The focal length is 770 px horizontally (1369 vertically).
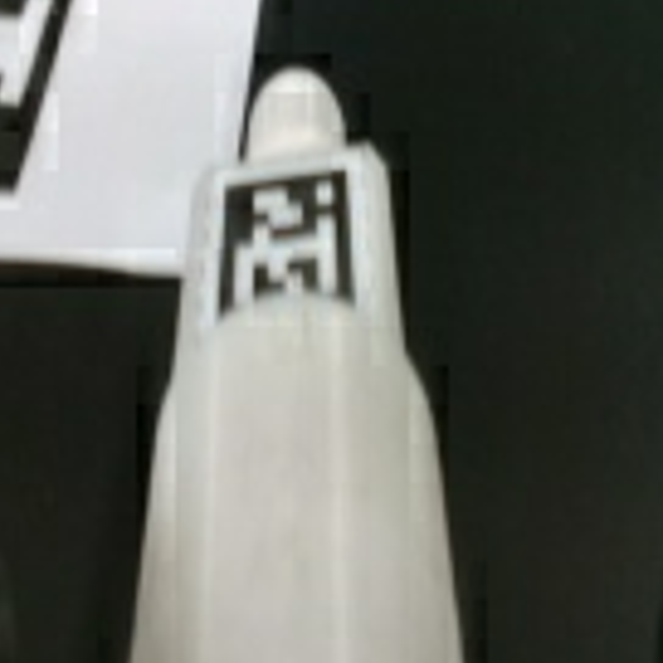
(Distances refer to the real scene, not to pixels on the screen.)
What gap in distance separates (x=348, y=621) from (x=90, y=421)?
80 millimetres

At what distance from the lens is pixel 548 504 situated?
138mm

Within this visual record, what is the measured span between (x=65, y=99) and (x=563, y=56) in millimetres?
117

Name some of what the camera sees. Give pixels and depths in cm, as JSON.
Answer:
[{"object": "short thick white cylinder post", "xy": [309, 436], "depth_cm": 9.3}]

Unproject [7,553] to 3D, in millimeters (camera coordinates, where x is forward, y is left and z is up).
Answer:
(138, 58, -22)

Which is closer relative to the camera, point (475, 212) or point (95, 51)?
point (475, 212)

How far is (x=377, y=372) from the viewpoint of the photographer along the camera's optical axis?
0.100m

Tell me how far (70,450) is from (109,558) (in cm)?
1.6

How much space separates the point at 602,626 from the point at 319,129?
67mm

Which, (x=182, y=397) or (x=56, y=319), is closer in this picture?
(x=182, y=397)

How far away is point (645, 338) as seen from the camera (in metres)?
0.149

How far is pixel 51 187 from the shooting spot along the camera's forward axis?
170mm

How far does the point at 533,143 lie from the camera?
0.554 ft

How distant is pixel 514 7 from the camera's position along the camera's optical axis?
18.6cm

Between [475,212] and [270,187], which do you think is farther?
[475,212]

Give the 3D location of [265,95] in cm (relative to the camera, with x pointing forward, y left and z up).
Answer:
(14.5, 1.3, 2.5)

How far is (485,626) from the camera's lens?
13.0 cm

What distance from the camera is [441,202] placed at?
16.4cm
